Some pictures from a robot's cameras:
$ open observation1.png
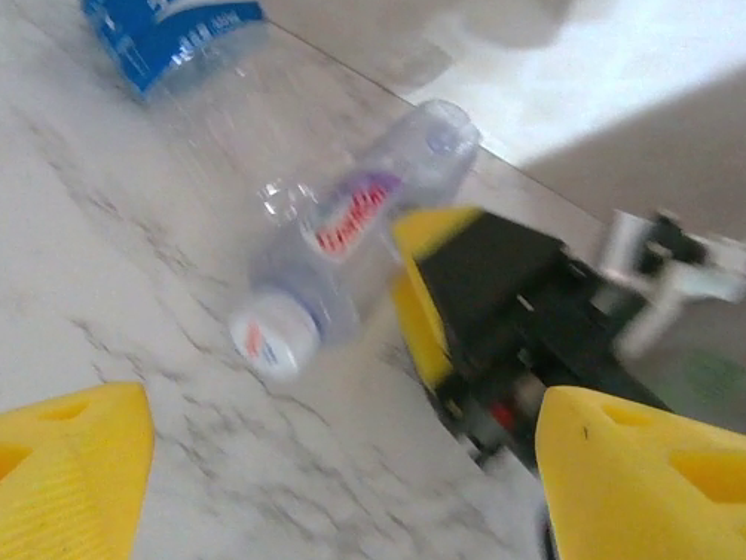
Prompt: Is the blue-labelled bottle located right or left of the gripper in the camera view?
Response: left

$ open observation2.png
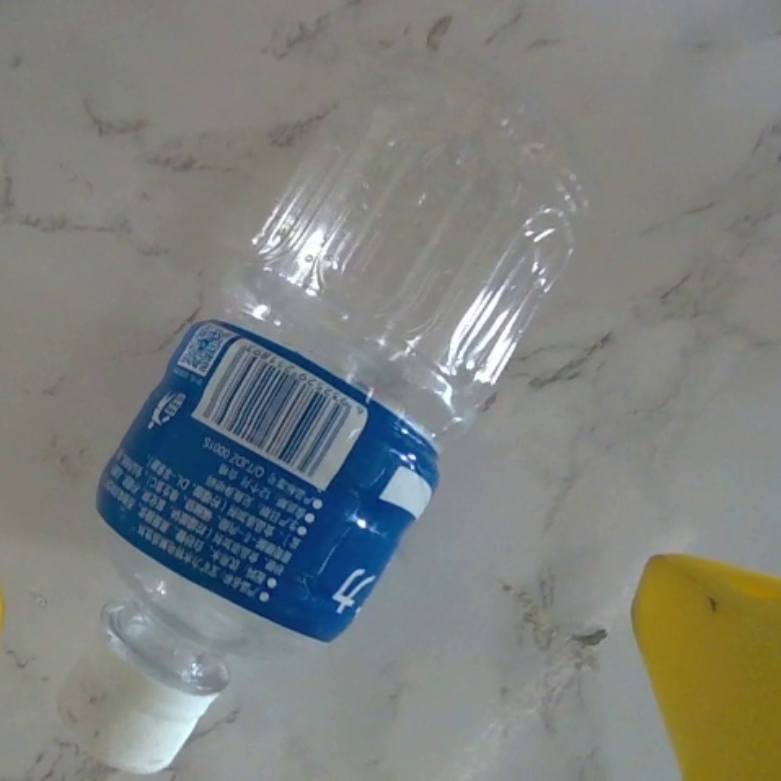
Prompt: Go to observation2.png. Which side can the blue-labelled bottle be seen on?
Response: left

